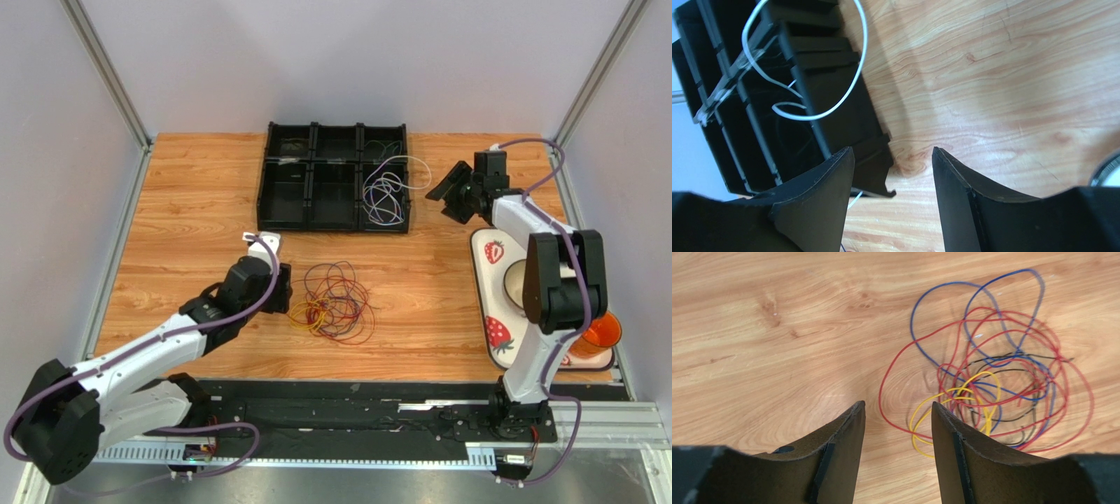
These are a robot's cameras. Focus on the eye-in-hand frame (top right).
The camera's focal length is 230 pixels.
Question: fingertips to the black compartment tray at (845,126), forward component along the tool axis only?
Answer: 4.4 centimetres.

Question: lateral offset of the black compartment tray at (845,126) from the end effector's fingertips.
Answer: Left: 4.1 centimetres.

